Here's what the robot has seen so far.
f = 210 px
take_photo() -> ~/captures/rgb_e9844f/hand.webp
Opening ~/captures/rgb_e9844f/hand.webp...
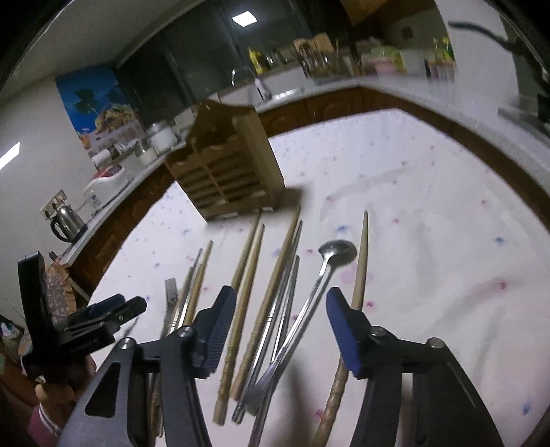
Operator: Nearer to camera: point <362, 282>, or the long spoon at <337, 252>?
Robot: Point <362, 282>, I think.
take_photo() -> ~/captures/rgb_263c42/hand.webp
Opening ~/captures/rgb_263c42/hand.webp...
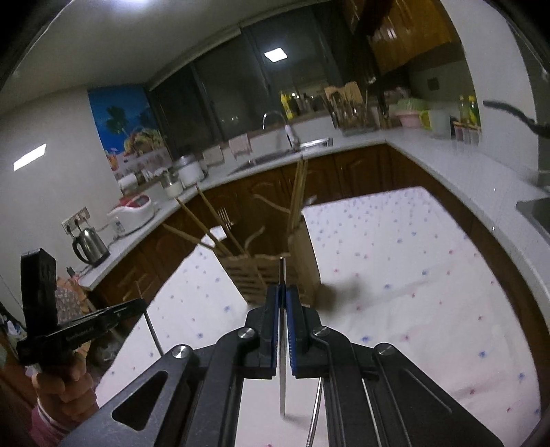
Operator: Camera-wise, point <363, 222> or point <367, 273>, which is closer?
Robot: Point <367, 273> is closer to the camera.
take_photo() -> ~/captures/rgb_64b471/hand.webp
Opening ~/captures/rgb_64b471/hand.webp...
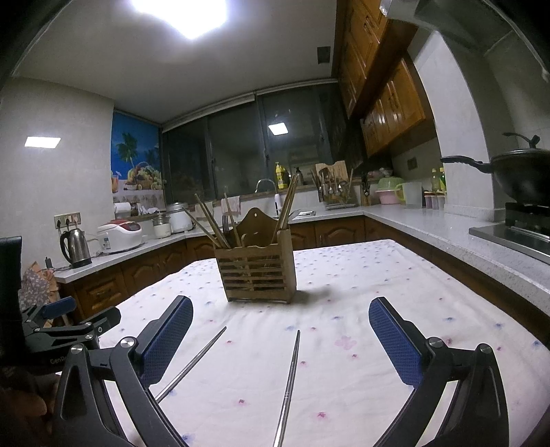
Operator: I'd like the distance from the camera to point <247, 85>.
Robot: Roughly 186.0 centimeters from the viewpoint.
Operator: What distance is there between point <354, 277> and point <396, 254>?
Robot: It comes to 17.7 centimeters.
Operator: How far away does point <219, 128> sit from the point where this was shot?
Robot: About 219.3 centimeters.
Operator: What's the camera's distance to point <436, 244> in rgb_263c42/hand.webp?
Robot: That's 33.2 centimeters.
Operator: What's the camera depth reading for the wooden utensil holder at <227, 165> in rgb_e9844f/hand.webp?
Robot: It's roughly 26.2 centimeters from the lens.
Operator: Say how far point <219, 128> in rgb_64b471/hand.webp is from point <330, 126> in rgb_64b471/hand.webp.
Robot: ~125.7 centimeters
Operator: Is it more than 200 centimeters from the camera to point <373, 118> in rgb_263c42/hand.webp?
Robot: No.
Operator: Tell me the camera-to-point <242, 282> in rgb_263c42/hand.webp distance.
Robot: About 36.5 centimeters.
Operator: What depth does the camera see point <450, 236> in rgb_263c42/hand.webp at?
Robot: Approximately 33.0 centimeters.
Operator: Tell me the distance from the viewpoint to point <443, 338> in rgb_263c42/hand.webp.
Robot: Depth: 19.2 centimeters.
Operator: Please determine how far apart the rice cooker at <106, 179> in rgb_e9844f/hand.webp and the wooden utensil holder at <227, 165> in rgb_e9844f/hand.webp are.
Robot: Roughly 119.4 centimeters in a straight line.
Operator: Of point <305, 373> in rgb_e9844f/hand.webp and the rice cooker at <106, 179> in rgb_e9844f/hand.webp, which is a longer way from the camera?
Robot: It would be the rice cooker at <106, 179> in rgb_e9844f/hand.webp.
